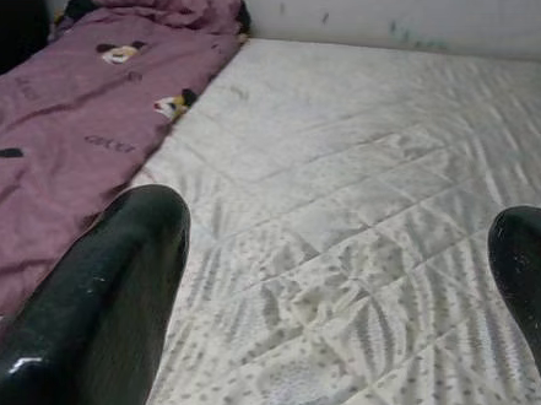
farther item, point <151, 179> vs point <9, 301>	point <151, 179>
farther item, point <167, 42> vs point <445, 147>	point <167, 42>
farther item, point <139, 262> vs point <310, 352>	point <310, 352>
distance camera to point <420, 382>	49.8 centimetres
